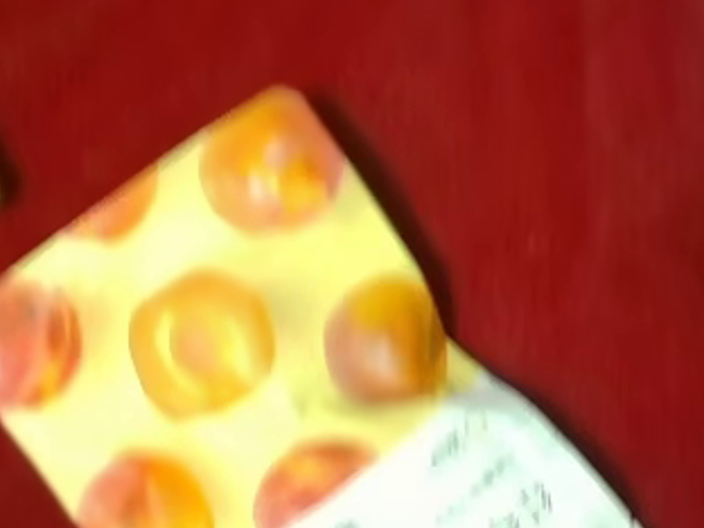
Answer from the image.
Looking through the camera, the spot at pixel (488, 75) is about 0.43 m away.
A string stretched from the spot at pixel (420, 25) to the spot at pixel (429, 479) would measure 0.14 m.
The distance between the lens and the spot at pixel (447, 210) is 0.43 m.
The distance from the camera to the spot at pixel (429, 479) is 0.40 m.
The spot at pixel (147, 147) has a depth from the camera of 0.43 m.
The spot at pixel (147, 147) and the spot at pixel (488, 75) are 0.11 m apart.
